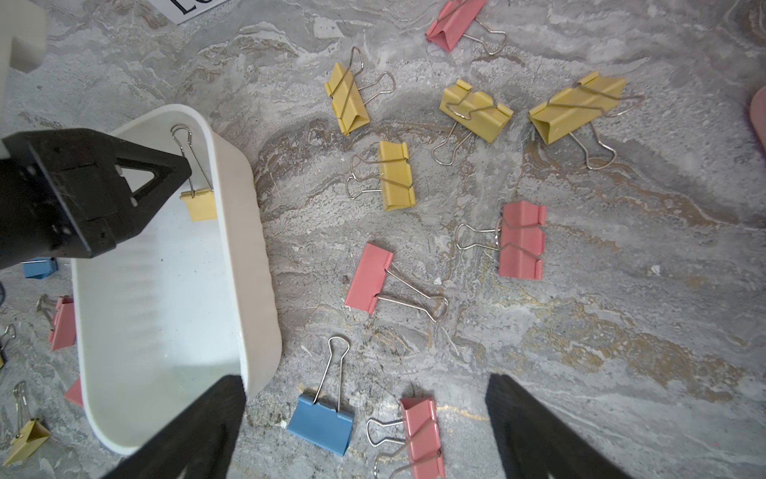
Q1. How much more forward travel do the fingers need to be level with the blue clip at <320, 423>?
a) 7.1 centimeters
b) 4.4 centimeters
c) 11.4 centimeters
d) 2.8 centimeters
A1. a

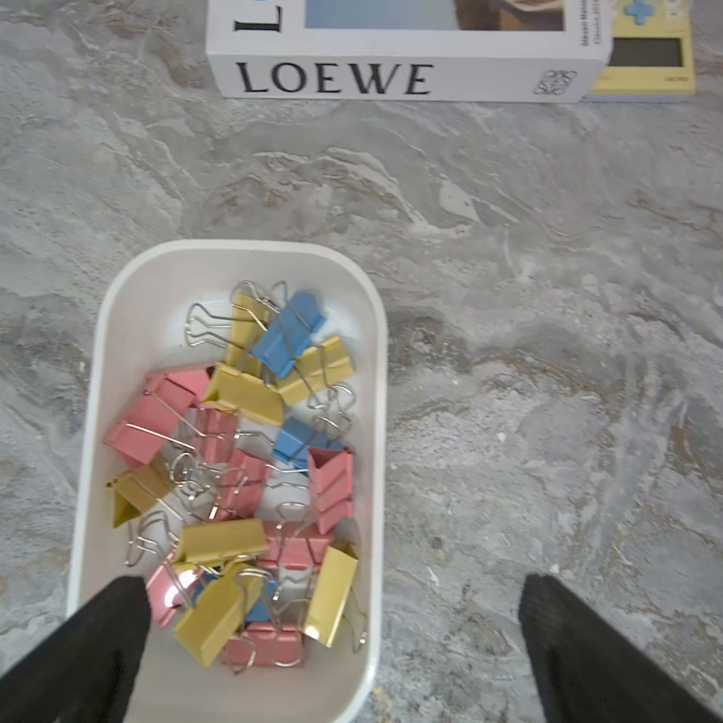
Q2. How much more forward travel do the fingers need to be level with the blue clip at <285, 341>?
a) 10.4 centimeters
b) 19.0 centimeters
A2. b

